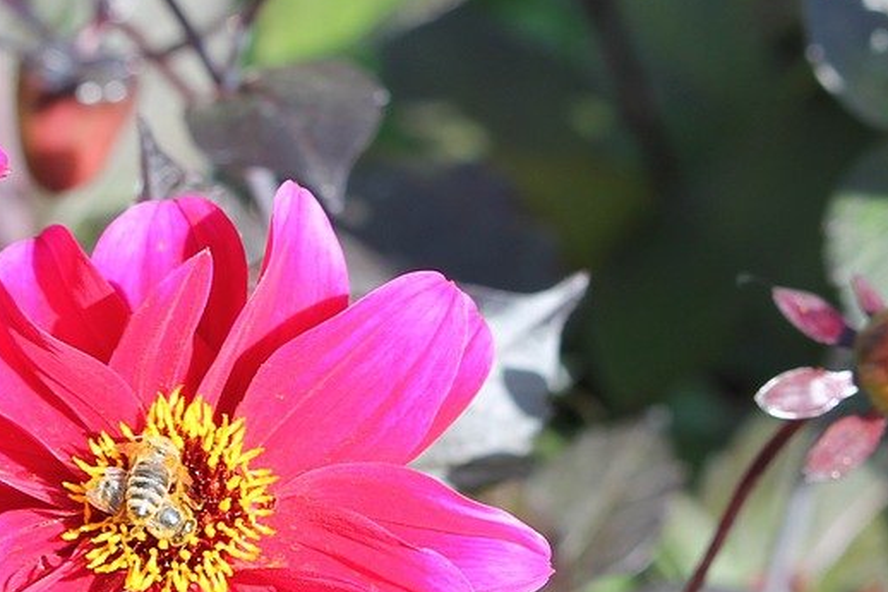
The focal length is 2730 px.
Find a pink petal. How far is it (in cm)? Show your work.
Pixel: (436, 525)
Edges: (307, 472), (549, 575)
Apparent size = √((549 - 307)² + (575 - 472)²) = 263 px
Physical size ≈ 3.3 cm
Distance = focal length × physical size / apparent size = 2730 × 3.3 / 263 = 34.3 cm
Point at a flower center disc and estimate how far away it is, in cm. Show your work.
Pixel: (174, 500)
Edges: (95, 570), (242, 434)
Apparent size = √((242 - 95)² + (570 - 434)²) = 200 px
Physical size ≈ 2.5 cm
Distance = focal length × physical size / apparent size = 2730 × 2.5 / 200 = 34.1 cm
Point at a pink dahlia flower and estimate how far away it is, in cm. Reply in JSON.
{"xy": [198, 522], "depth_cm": 34.4}
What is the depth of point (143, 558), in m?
0.345
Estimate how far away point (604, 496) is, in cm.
45.2
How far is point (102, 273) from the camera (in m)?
0.349
